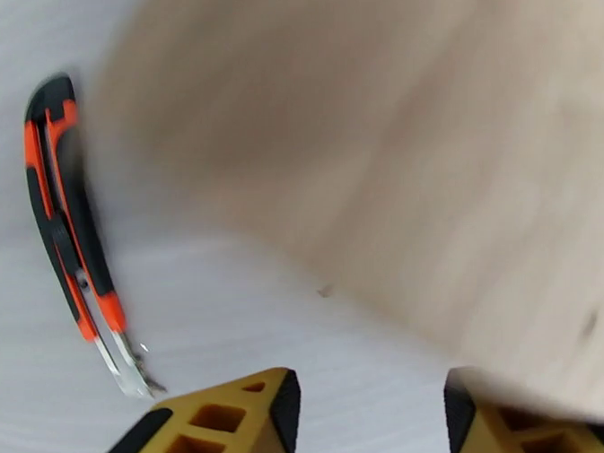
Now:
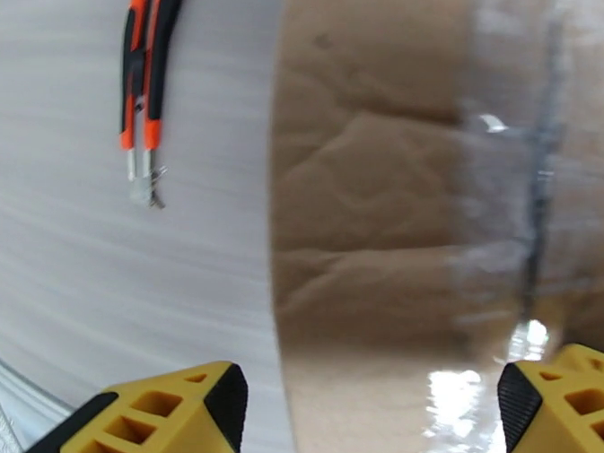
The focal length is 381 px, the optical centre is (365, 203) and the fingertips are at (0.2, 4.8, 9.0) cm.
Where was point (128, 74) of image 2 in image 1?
[55, 248]
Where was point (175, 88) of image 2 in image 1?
[114, 246]
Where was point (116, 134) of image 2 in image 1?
[72, 324]
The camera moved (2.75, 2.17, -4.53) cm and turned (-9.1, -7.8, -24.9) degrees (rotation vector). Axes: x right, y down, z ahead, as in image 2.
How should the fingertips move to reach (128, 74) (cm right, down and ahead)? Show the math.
Match in image 1: (55, 248)
Lens distortion: too large to triangulate
Depth ≈ 20.6 cm
Right of the camera ≈ -16.1 cm
Down from the camera ≈ -8.8 cm
From the fingertips = (right, down, depth) - fingertips = (-16.1, -8.8, 20.6) - (0.2, 4.8, 9.0) = (-16.3, -13.6, 11.6) cm
Would the fingertips close on that exact spot? no
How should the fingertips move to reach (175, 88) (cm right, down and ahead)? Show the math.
Match in image 1: (114, 246)
Lens distortion: too large to triangulate
Depth ≈ 22.4 cm
Right of the camera ≈ -12.9 cm
Down from the camera ≈ -7.8 cm
From the fingertips = (right, down, depth) - fingertips = (-12.9, -7.8, 22.4) - (0.2, 4.8, 9.0) = (-13.1, -12.6, 13.4) cm
Would the fingertips close on that exact spot? no
